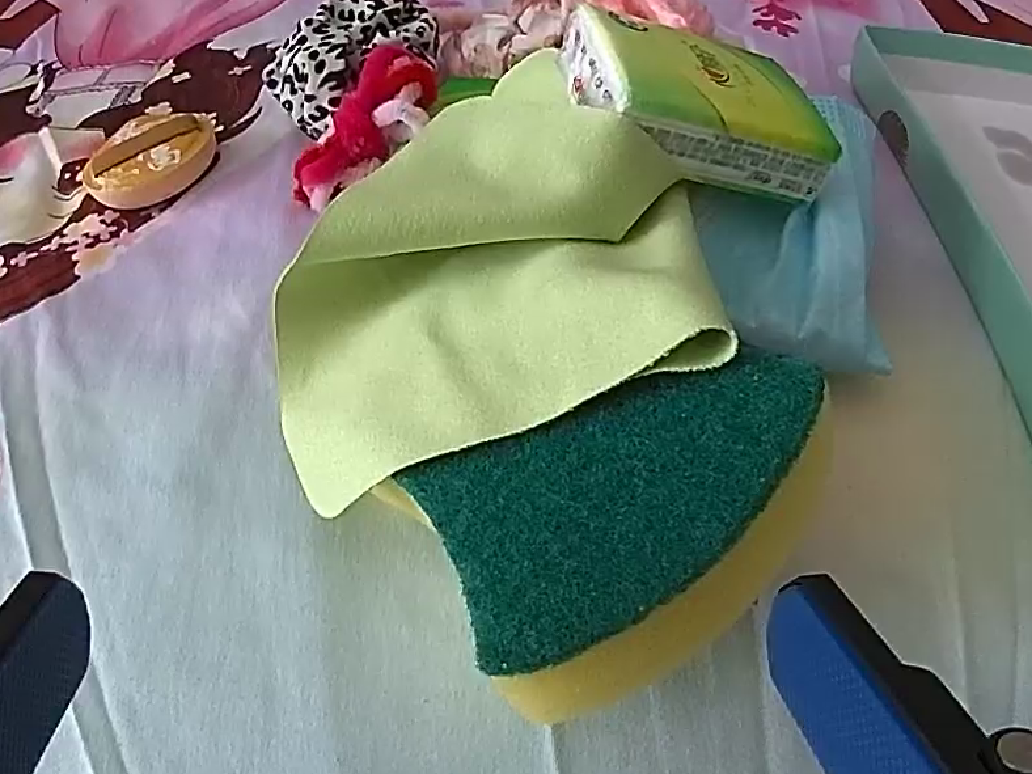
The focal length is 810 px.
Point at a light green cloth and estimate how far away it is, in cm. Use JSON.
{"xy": [479, 288], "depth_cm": 17.4}
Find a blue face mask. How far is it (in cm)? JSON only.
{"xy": [799, 263], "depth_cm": 18.7}
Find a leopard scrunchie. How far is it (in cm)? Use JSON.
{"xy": [342, 47], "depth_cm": 25.6}
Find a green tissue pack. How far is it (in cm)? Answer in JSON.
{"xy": [703, 97], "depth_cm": 17.1}
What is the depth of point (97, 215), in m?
0.282
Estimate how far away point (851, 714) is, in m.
0.081
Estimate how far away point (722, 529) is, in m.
0.118
